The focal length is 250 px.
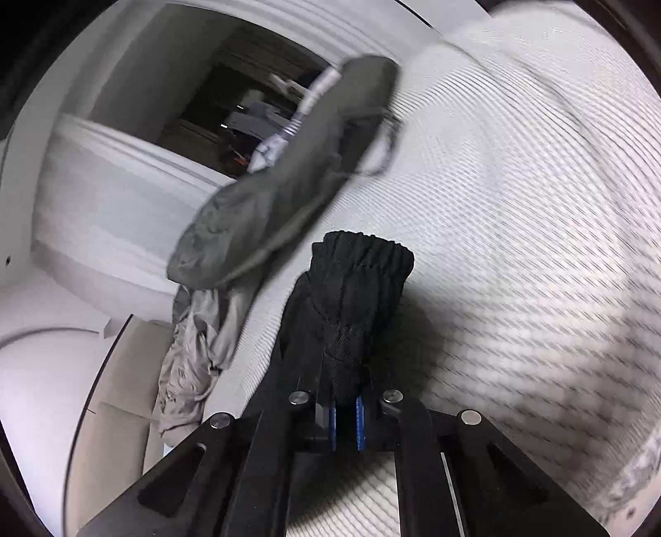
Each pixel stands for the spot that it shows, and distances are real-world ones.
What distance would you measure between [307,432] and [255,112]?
173.62 inches

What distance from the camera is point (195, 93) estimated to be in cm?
286.4

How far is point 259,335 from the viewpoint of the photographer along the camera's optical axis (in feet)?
2.022

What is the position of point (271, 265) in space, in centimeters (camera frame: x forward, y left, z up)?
(79.4, 21.3, 4.1)

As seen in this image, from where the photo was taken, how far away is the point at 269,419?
70mm

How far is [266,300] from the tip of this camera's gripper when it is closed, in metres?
0.595

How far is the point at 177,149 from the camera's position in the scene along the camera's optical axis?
9.557 ft

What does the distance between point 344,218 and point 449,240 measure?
0.860 ft

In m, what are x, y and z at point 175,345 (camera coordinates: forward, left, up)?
(1.084, 0.836, -0.344)

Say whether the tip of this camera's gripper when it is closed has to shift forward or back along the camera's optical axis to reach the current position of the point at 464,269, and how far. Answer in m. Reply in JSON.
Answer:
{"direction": "forward", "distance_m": 0.071}

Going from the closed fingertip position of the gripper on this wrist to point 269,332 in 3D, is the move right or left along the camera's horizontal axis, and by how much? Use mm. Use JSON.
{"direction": "left", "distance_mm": 155}

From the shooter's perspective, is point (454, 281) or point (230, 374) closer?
point (454, 281)

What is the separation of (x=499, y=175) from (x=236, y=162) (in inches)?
145.07

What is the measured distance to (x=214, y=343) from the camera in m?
0.812

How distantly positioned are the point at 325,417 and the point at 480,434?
0.169 feet

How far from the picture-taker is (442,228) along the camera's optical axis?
244 millimetres

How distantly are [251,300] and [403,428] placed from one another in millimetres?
809

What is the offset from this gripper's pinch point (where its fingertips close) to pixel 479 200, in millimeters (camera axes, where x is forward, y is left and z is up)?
(84, -135, 112)

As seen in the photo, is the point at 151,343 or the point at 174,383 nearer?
the point at 174,383

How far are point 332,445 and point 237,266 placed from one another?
2.108 ft

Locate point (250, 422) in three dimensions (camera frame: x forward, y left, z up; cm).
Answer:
(7.4, 3.0, -4.9)

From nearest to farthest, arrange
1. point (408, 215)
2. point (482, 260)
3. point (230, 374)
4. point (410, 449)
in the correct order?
point (410, 449)
point (482, 260)
point (408, 215)
point (230, 374)

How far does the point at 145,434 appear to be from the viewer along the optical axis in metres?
0.954

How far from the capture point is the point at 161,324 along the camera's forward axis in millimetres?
1855

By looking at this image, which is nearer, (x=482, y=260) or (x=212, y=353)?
(x=482, y=260)

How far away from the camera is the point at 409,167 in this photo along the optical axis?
343 mm

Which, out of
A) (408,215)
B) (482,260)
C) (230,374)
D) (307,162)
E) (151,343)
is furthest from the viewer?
(151,343)
